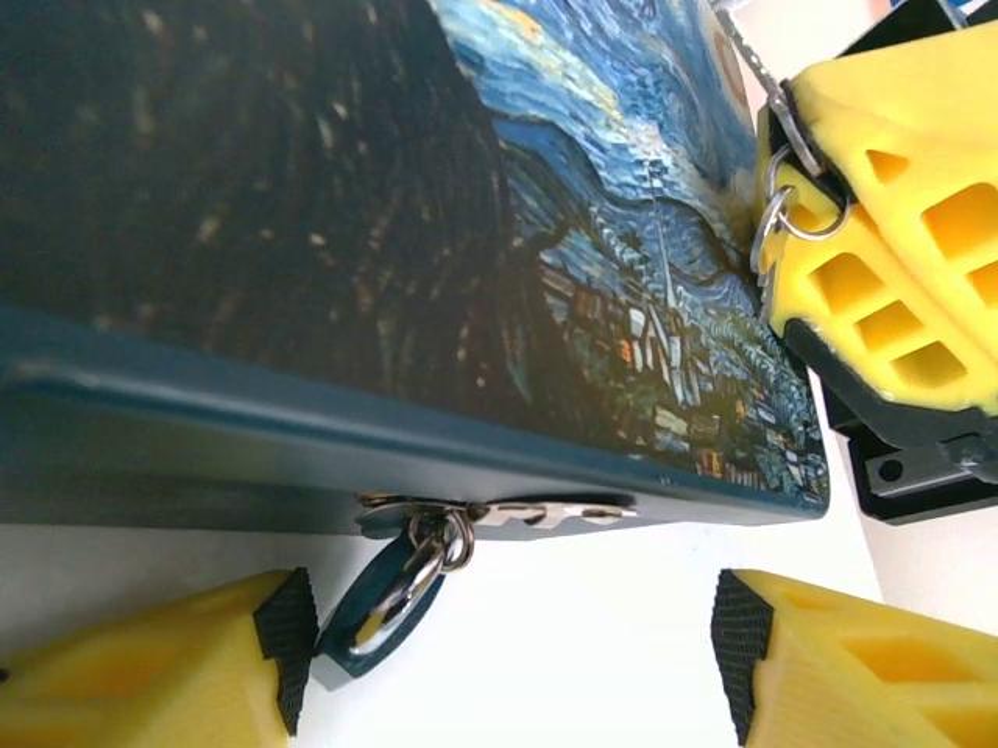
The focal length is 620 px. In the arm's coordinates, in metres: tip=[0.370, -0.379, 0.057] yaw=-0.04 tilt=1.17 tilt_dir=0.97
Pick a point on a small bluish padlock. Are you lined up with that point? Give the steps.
Small bluish padlock: pixel (379, 605)
Spot straight below the gripper: (345, 614)
Gap right in the picture ~ -0.015 m, ignoring height (the point only appears right of the landing spot because of the viewpoint)
Gap up in the picture ~ -0.001 m
Picture right, in the arm's axes = (cos(yaw), sin(yaw)) = (cos(-0.04), sin(-0.04)) = (0.999, -0.040)
Picture up, in the arm's axes = (-sin(yaw), cos(yaw)) = (0.040, 0.999)
Move = gap right * picture right + gap up * picture up = -0.015 * (0.999, -0.040) + (-0.001) * (0.040, 0.999) = (-0.015, 0.000) m
Goal = tip + move = (0.370, -0.379) + (-0.015, 0.000) = (0.355, -0.379) m
Distance to move = sqrt((-0.015)**2 + 0.000**2) = 0.015 m
Lined up (within 0.02 m)? 0.015 < 0.02, so yes
